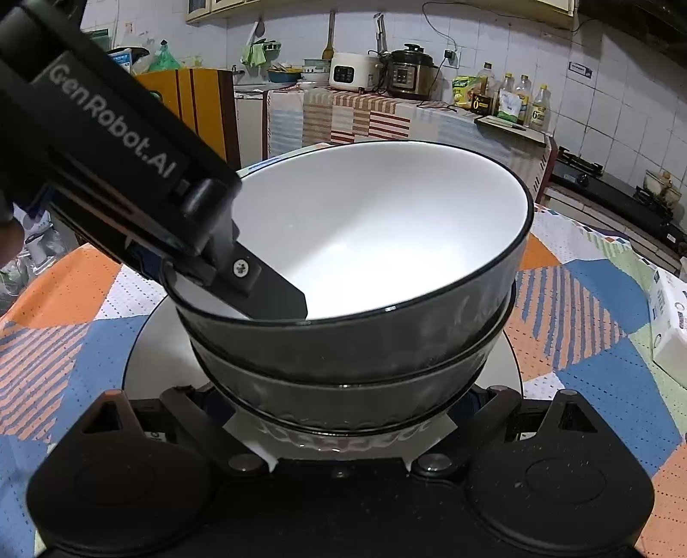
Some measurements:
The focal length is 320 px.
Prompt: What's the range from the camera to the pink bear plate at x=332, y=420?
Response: I can't tell, because I don't see any pink bear plate.

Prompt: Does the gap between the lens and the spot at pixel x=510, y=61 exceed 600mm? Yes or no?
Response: Yes.

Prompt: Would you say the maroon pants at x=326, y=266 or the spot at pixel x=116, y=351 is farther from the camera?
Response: I can't find the maroon pants in this picture.

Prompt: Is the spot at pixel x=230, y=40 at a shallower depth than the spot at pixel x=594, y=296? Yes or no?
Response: No.

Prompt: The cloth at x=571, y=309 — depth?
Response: 253mm.

